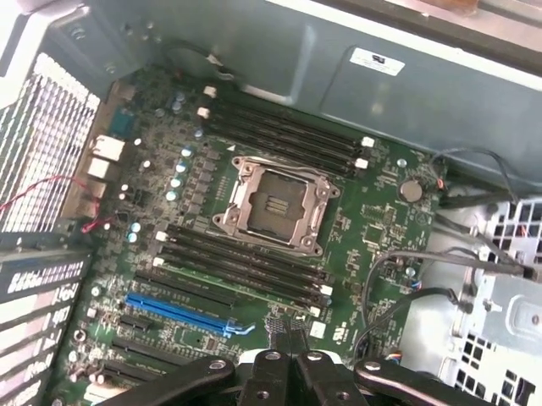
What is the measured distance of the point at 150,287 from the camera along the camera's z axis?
0.297 m

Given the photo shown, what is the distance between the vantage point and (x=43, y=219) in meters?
0.247

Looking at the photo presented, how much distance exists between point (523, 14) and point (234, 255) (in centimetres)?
39.2

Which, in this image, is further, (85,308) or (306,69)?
(85,308)

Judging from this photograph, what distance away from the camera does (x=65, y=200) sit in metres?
0.266

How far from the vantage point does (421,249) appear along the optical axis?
1.011 ft

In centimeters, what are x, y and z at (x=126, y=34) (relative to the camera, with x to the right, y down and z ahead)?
(-9.8, -11.8, 22.6)

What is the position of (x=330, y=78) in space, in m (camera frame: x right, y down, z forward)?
(0.044, -0.094, 0.243)

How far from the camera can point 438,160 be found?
0.309 m

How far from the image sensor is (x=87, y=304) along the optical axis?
0.967 ft

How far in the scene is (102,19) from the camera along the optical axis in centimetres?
20.0

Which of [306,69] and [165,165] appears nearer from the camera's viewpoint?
[306,69]

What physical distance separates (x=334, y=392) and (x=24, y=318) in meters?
0.239

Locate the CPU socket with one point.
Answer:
(275, 205)

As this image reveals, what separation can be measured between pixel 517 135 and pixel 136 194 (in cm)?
30.4

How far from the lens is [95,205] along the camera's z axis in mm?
286

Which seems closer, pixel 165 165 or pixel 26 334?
pixel 26 334

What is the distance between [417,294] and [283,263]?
122 millimetres
